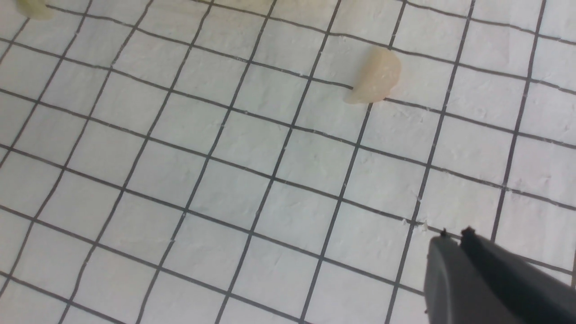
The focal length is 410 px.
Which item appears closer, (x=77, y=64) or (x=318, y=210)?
(x=318, y=210)

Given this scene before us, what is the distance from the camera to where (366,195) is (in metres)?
0.268

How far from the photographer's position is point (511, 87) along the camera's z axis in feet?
0.916

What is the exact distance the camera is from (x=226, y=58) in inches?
12.18

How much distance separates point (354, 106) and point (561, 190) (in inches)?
5.52

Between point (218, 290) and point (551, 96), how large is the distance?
0.255 meters

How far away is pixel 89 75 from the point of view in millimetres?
321

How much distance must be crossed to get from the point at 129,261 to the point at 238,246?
75 mm

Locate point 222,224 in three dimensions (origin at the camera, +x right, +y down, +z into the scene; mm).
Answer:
(-43, 38, 273)

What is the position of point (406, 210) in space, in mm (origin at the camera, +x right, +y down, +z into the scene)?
(77, 28, 262)

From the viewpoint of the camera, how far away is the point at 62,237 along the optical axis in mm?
285

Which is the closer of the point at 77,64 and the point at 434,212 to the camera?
the point at 434,212

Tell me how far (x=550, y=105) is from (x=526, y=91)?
0.057ft

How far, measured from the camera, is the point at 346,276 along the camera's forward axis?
25.5 centimetres

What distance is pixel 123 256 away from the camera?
27.6 centimetres

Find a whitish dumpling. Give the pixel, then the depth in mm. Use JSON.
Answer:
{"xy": [375, 81], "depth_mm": 289}

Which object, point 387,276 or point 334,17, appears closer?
point 387,276

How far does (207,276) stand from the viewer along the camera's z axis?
0.265 m
